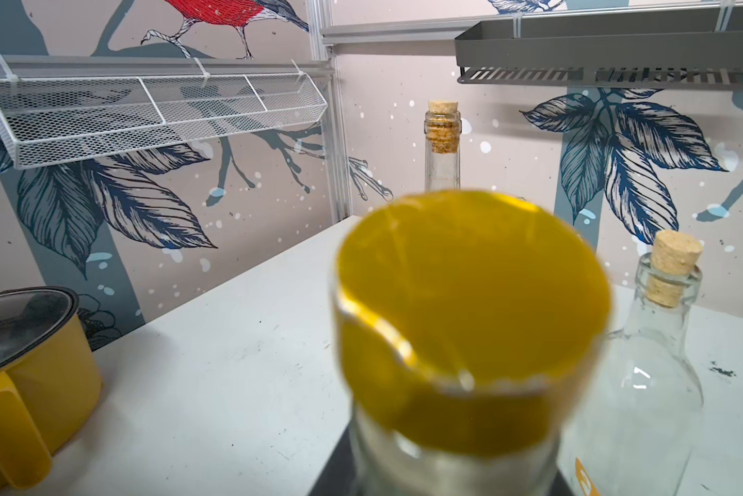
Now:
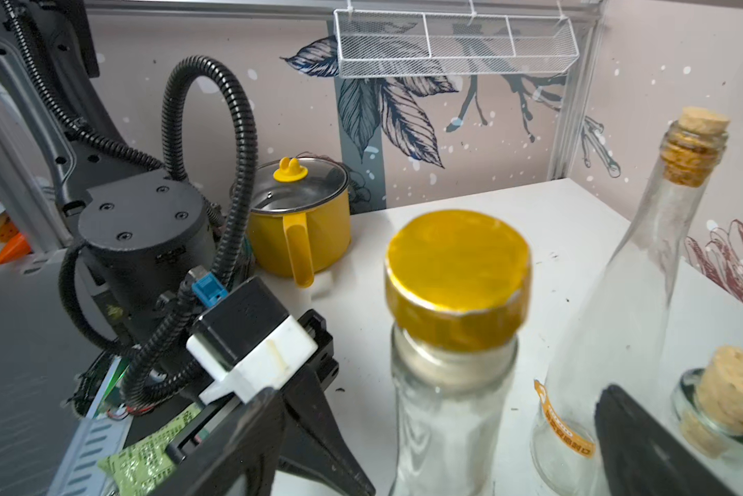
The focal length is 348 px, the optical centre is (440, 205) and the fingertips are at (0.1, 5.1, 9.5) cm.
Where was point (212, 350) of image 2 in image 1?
out of view
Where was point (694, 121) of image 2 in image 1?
[439, 106]
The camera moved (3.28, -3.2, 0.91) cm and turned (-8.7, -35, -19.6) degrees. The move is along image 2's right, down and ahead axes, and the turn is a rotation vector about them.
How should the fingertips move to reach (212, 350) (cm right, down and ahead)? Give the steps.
Match in image 1: out of view, so can't triangulate
Depth by eye ≈ 15.2 cm
Right of the camera ≈ -10.0 cm
Down from the camera ≈ 5.9 cm
Offset = (right, down, depth) − fingertips = (-10.0, 5.9, 15.2) − (0.1, 5.1, 9.5) = (-10.1, 0.8, 5.7) cm
Is that point where the fingertips would close? no
